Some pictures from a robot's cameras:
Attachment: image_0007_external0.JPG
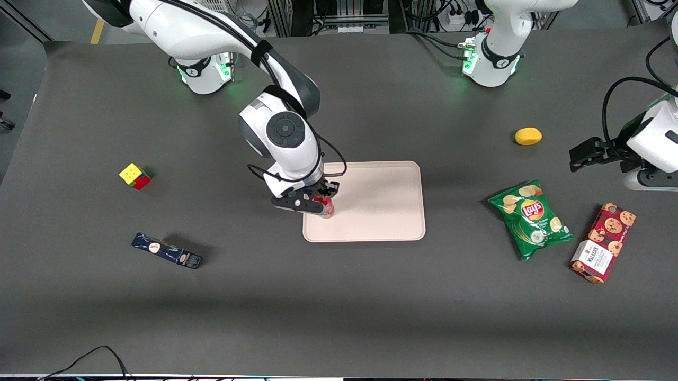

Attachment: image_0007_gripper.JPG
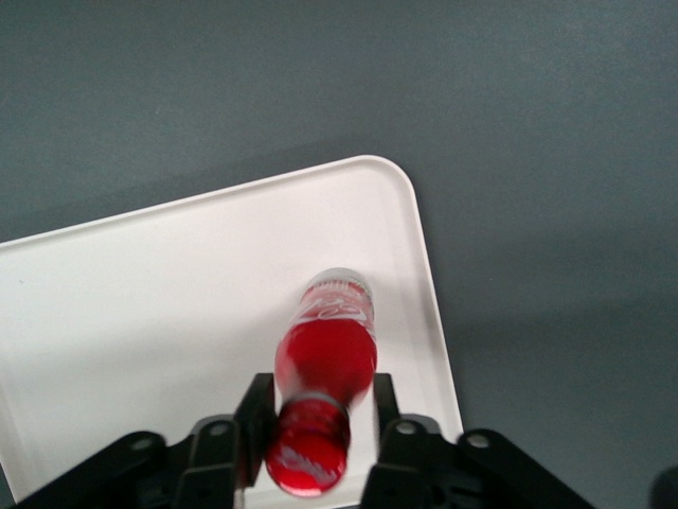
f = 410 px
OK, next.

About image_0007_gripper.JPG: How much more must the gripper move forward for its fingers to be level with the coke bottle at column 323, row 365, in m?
0.009
